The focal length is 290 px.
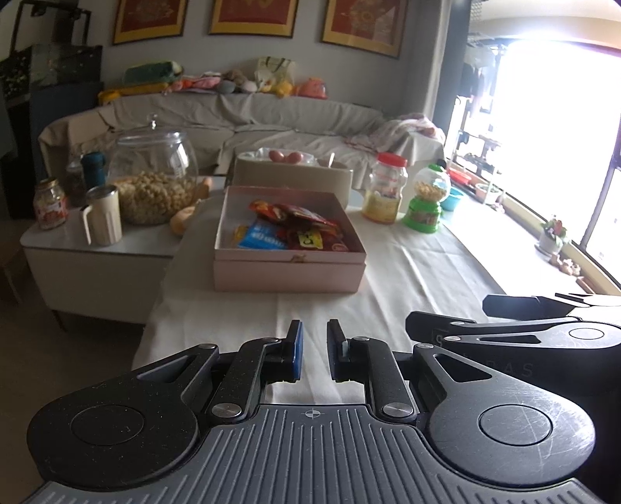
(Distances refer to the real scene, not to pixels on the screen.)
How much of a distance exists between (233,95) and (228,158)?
0.725 metres

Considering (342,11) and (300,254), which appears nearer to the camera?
(300,254)

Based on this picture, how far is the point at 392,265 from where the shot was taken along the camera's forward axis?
1.591ft

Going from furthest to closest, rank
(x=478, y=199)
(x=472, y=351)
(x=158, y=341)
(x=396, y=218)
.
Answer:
1. (x=478, y=199)
2. (x=396, y=218)
3. (x=158, y=341)
4. (x=472, y=351)

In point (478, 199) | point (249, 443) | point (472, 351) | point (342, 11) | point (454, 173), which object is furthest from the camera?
point (454, 173)

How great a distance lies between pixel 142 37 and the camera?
1607 millimetres

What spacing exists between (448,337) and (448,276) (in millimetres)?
393

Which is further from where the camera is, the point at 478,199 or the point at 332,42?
the point at 478,199

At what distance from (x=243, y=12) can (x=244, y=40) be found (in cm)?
26.6

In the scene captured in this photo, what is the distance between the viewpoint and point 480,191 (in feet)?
9.692

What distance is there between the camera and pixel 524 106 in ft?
7.122

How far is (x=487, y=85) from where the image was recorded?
2272 millimetres

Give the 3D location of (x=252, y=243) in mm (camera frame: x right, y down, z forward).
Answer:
(-78, -16, 377)

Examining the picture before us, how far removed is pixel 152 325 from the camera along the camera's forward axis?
0.989 ft

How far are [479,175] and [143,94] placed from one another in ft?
12.261

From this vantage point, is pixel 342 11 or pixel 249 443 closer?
pixel 249 443

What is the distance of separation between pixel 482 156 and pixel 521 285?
7.485 feet

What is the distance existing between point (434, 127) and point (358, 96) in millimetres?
839

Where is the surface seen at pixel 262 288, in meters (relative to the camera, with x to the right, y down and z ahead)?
(-0.065, 0.043, 0.378)

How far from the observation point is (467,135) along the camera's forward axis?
10.273 feet

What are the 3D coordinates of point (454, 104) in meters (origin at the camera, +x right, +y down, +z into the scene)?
(1.151, -1.219, 1.896)

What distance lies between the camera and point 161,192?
66.9 centimetres

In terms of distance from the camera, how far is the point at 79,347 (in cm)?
76.2
